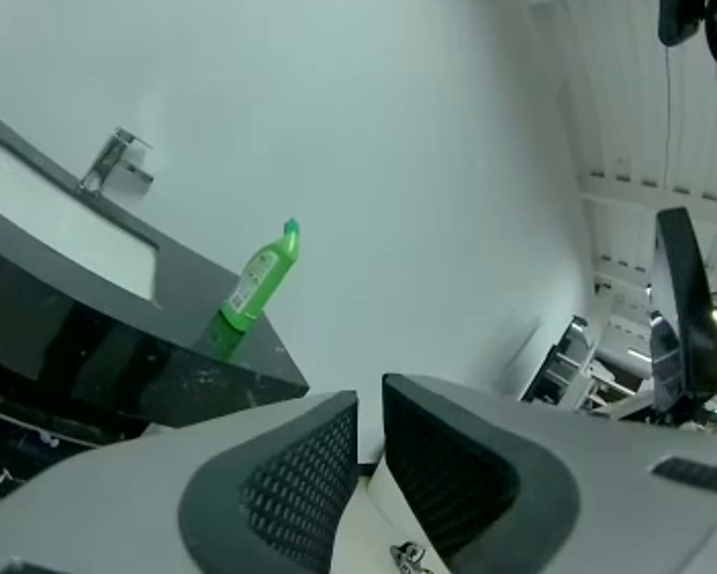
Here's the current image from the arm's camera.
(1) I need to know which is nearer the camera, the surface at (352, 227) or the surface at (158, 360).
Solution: the surface at (158, 360)
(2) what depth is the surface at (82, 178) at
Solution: about 593 millimetres
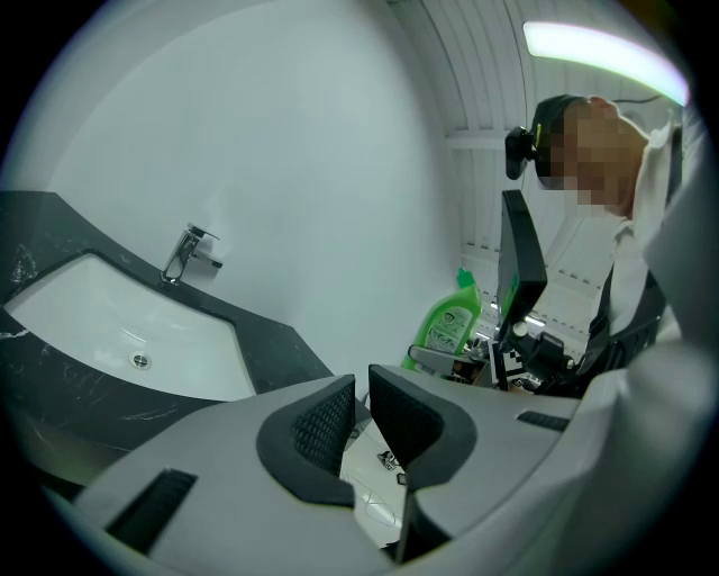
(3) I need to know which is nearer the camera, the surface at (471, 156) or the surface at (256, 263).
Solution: the surface at (256, 263)
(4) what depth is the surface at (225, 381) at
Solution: about 230 millimetres
